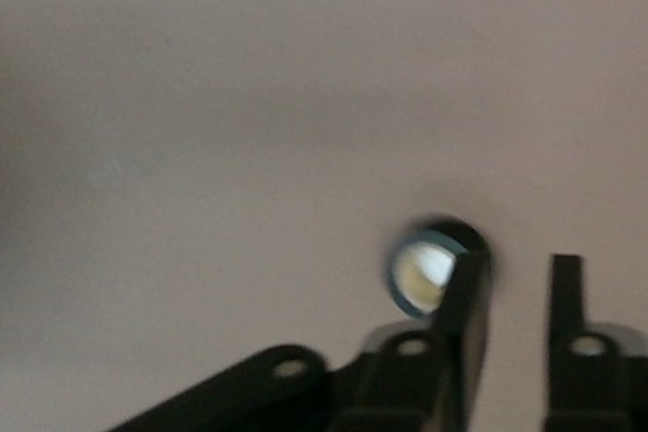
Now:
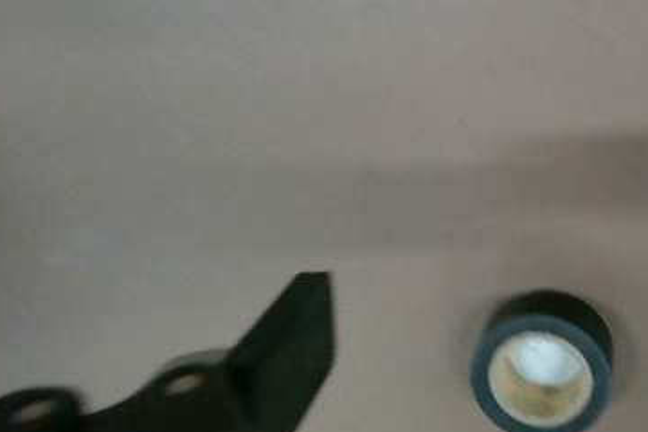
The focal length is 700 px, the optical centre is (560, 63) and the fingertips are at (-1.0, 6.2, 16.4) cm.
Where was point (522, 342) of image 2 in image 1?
[422, 252]
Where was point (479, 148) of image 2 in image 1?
[402, 85]
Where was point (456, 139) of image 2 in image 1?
[385, 76]
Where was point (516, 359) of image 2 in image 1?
[419, 263]
